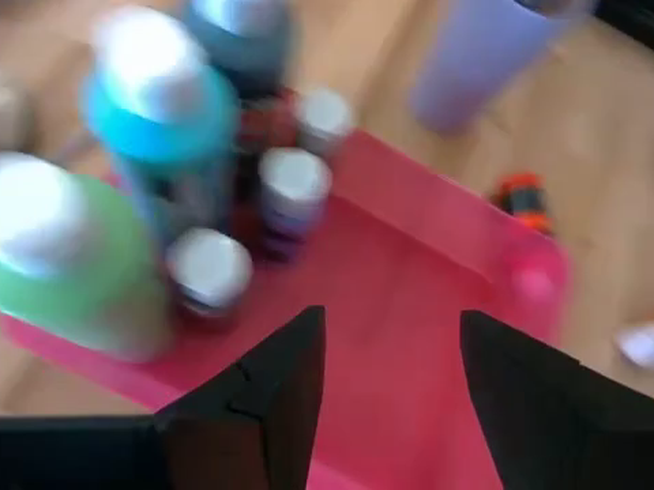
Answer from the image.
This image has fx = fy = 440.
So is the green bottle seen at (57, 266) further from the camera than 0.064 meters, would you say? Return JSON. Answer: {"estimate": true}
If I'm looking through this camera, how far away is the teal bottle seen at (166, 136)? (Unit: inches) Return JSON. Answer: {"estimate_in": 6}
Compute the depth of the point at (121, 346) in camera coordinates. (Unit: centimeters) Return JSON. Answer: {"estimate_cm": 19}
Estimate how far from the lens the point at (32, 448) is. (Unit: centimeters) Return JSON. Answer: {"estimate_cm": 4}
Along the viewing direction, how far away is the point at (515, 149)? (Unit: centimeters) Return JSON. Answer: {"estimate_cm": 37}
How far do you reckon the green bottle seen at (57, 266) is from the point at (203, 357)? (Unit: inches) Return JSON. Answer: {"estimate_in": 6}
